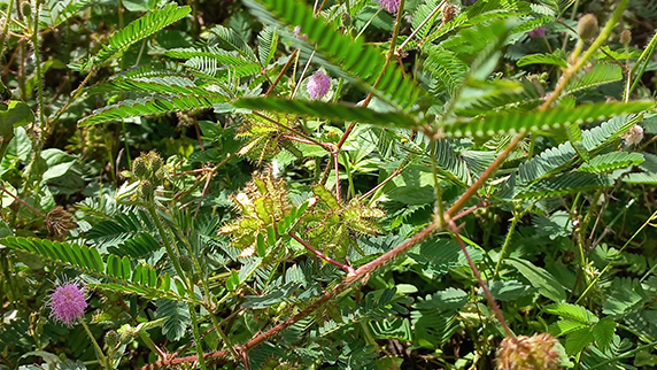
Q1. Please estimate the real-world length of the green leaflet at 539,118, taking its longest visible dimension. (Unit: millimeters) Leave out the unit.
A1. 43

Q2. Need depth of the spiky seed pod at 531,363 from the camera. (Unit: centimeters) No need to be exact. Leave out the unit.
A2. 26

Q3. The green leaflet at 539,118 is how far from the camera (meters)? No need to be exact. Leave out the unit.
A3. 0.23

